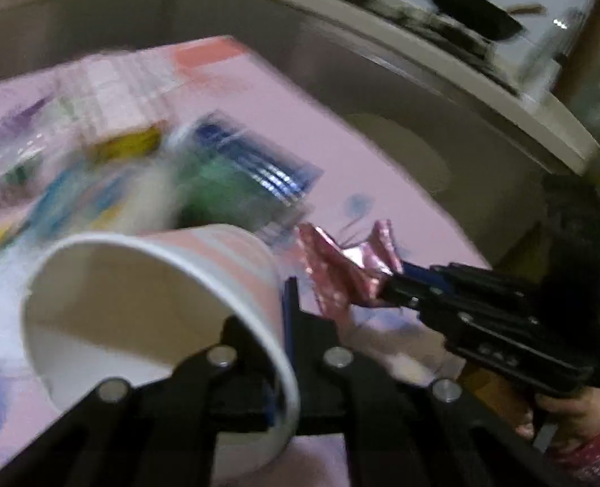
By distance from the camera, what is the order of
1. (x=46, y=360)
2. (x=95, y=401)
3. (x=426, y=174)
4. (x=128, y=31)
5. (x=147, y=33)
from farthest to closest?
(x=147, y=33) > (x=128, y=31) > (x=426, y=174) > (x=46, y=360) > (x=95, y=401)

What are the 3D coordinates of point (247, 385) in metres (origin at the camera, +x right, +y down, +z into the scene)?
(-0.012, 0.034, 0.078)

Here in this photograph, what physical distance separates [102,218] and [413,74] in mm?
692

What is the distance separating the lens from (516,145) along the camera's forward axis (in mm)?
647

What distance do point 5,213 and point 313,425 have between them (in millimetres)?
289

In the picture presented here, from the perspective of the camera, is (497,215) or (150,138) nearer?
(150,138)

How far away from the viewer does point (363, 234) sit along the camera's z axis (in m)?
0.357

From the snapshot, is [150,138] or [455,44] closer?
[150,138]

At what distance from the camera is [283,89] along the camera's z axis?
1.574ft

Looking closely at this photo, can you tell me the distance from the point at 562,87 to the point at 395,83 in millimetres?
665

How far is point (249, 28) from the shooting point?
2.357 feet

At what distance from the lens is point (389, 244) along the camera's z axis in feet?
0.675

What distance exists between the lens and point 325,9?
62.4 centimetres

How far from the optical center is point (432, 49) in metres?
0.601

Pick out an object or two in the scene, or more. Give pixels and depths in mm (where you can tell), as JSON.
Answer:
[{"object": "white paper cup", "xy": [159, 330]}, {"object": "wrapper", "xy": [345, 265], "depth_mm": 197}, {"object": "steel counter", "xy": [385, 37], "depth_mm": 618}]

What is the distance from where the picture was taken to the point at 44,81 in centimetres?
32.5

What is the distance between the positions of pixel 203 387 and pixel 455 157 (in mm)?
787

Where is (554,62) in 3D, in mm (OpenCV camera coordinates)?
(715, -467, 673)
